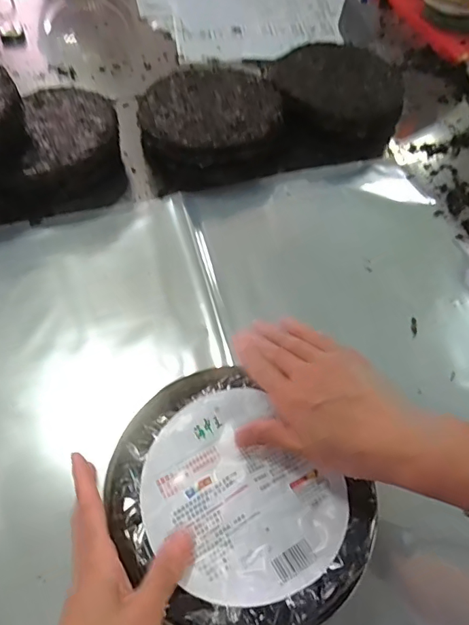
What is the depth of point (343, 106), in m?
0.706
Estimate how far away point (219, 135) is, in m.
0.661
